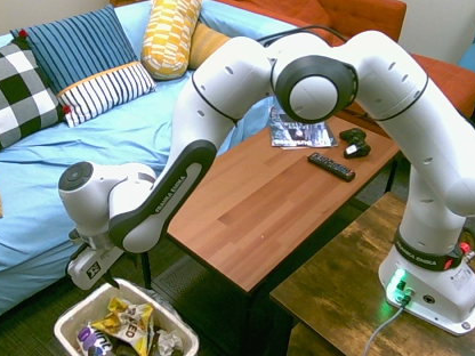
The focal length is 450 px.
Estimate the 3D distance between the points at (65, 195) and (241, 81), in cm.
37.3
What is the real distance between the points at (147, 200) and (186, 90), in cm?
19.5
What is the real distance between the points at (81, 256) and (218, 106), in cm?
42.0
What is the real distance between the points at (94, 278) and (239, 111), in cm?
47.4
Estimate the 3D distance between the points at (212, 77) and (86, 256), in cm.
44.9
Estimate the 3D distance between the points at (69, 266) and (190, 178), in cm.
32.3
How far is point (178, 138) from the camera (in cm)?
74.9
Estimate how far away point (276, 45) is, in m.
0.759
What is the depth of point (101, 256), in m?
0.929
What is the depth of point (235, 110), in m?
0.739
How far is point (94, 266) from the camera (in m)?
0.921
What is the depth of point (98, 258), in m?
0.925
